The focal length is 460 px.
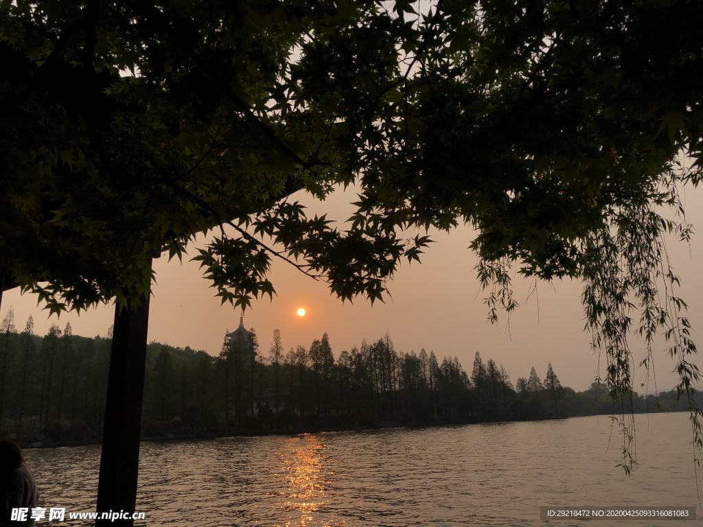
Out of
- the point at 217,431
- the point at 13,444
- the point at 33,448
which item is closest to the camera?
the point at 13,444

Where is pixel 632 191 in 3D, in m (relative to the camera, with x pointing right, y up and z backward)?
(3.40, 0.88, -5.54)

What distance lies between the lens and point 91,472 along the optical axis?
2422 centimetres

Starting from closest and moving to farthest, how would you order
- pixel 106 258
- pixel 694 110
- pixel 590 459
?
pixel 694 110
pixel 106 258
pixel 590 459

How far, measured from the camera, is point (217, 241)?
4.00 meters

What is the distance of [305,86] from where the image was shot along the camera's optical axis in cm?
328

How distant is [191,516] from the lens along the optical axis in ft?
42.9

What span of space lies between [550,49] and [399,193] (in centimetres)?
137

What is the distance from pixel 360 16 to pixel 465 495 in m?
16.5

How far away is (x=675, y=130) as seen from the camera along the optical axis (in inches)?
89.8

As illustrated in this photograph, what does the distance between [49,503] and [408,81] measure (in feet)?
59.5

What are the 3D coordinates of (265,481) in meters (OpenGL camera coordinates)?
(-3.78, -9.57, -20.14)

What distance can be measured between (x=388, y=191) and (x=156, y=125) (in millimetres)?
1949

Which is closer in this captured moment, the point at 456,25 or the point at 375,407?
the point at 456,25

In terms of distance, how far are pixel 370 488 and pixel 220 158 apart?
55.4ft

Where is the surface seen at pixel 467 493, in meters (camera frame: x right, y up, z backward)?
(4.09, -8.14, -16.22)

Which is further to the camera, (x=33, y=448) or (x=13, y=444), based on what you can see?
(x=33, y=448)

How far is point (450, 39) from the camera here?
3266 mm

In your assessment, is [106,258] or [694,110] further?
[106,258]

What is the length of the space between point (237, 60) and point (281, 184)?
1.41 meters

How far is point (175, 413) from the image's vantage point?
6725 centimetres

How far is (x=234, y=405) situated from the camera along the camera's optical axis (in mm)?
70250

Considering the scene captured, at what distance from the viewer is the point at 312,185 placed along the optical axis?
4.69 m
